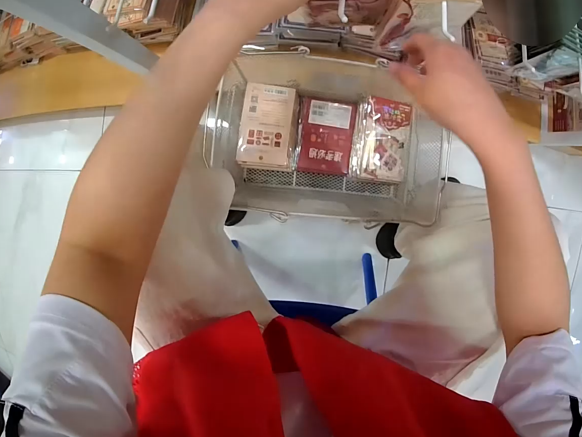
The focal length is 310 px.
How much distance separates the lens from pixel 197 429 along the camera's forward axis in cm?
14.8

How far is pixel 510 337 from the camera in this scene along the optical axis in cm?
23.0

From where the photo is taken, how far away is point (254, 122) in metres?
0.522

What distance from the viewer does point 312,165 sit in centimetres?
57.4

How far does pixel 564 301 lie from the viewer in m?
0.190

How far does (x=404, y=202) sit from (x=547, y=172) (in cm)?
57.6

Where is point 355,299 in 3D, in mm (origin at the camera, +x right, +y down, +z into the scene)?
(161, 207, 766)

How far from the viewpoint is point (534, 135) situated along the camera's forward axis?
23.91 inches

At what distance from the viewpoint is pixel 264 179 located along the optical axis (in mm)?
586

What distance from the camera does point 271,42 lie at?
0.546 metres

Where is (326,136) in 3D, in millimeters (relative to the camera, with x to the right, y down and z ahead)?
(65, -151, 563)

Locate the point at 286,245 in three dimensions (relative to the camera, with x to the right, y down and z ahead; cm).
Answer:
(-1.0, 6.3, 73.0)

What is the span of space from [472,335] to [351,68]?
1.446ft

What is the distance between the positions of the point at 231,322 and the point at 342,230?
1.709 ft

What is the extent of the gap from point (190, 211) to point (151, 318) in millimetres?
113

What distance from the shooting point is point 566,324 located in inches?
7.52
